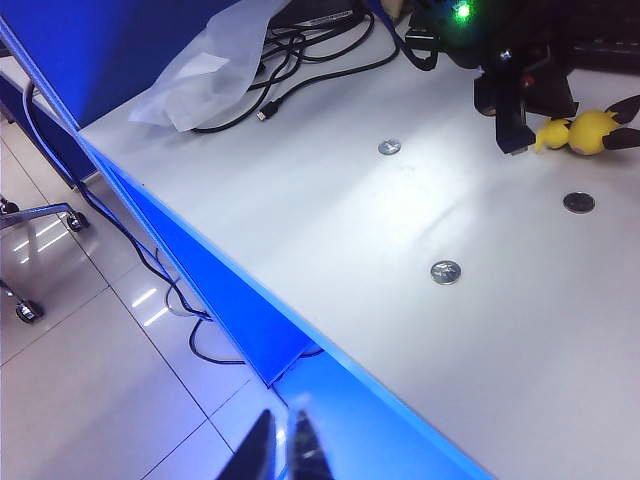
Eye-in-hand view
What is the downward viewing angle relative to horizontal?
47°
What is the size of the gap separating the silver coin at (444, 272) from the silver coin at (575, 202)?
8.5 centimeters
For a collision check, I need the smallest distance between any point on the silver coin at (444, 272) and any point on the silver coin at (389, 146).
12.2 centimeters
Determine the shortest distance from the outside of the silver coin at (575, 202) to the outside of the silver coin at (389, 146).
13.3 centimeters
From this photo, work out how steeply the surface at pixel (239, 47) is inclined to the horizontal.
33°
